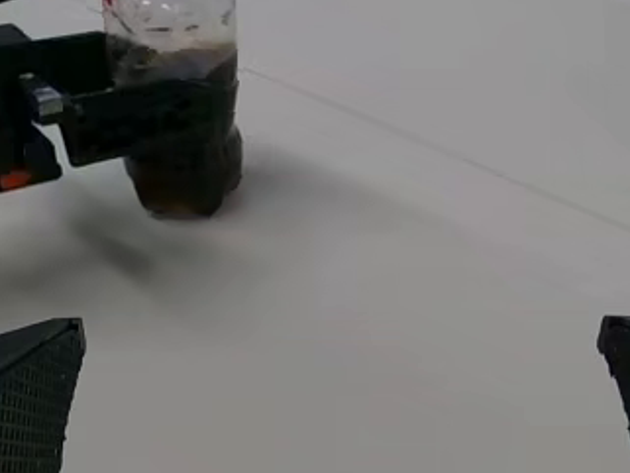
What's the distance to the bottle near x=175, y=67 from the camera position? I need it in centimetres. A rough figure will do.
Maybe 31cm.

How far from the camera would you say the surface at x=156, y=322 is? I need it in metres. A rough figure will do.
Close to 0.30m.

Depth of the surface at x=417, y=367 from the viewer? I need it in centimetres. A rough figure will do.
The depth is 28cm.

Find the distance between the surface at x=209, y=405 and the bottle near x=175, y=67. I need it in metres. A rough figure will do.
Approximately 0.14m.

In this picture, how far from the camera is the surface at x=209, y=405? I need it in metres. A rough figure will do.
0.26m, roughly.

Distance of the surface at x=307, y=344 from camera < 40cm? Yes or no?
yes

